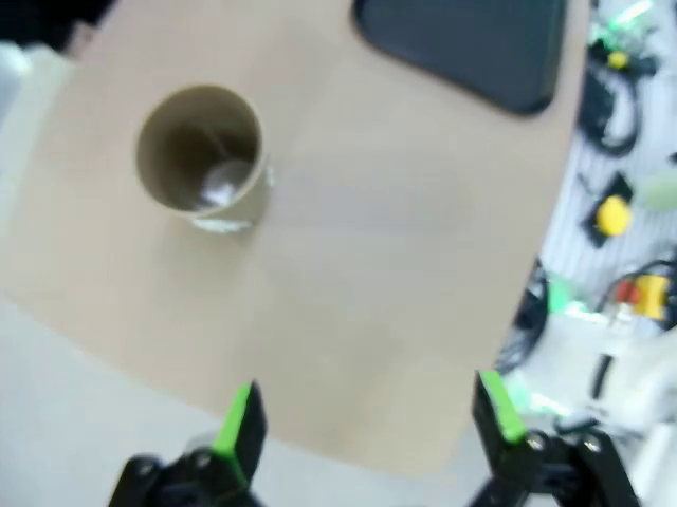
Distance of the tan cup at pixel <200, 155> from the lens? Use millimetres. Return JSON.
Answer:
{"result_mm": 318}
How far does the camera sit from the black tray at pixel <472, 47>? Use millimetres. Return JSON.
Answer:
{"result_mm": 392}
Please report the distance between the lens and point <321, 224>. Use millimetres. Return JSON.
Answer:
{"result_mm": 380}
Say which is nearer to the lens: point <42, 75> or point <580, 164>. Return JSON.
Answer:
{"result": "point <580, 164>"}
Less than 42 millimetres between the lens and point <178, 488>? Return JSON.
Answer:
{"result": false}
